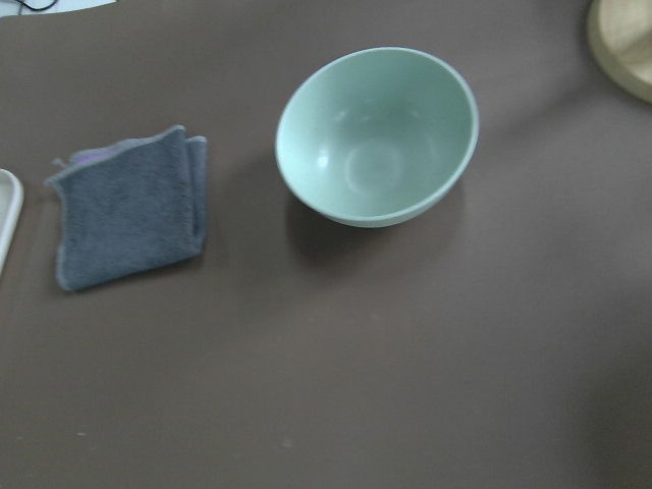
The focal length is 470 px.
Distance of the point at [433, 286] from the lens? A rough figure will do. The camera is 33 cm from the point at [433, 286].
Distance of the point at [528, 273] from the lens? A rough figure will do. The camera is 32 cm from the point at [528, 273].
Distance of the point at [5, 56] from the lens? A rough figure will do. The camera is 51 cm from the point at [5, 56].
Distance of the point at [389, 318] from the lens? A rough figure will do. The camera is 33 cm from the point at [389, 318].
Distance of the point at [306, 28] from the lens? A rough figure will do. The camera is 43 cm from the point at [306, 28].
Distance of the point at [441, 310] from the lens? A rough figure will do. The camera is 32 cm from the point at [441, 310].
